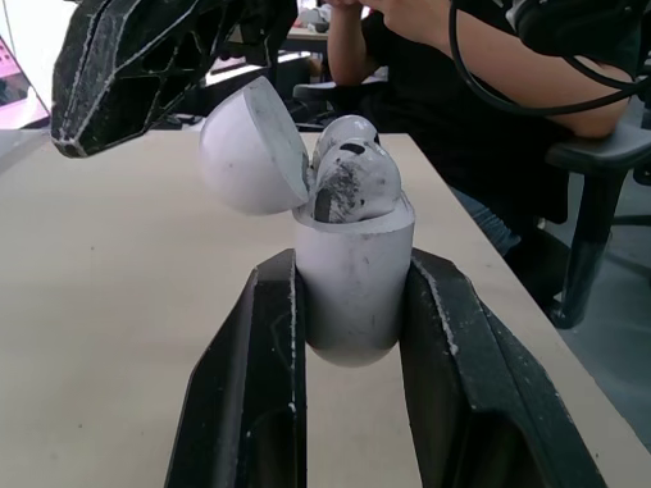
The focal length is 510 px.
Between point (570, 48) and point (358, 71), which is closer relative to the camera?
point (570, 48)

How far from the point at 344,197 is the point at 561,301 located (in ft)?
2.775

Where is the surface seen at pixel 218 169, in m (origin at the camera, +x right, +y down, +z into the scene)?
(-0.016, -0.011, 0.073)

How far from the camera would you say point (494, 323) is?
0.072 m

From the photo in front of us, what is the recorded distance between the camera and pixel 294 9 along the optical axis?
0.161 m

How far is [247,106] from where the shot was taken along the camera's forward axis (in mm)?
72

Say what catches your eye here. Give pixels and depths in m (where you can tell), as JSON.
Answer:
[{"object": "seated person", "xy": [461, 55]}, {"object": "white earbud case", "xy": [351, 284], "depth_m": 0.079}, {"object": "case lid", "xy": [255, 146], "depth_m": 0.071}]

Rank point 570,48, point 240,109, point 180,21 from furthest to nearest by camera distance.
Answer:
point 570,48
point 180,21
point 240,109

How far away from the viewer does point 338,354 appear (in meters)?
0.085

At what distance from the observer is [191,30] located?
0.335ft

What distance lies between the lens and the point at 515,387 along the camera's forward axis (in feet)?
0.208

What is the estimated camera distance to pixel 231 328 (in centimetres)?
7.2

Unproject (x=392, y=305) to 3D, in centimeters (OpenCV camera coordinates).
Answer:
(1.1, 1.0, 8.4)

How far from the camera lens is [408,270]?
0.085m

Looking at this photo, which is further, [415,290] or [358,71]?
[358,71]

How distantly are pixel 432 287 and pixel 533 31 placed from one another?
238 mm

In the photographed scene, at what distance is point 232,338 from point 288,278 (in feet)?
0.049

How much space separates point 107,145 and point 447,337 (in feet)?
0.225
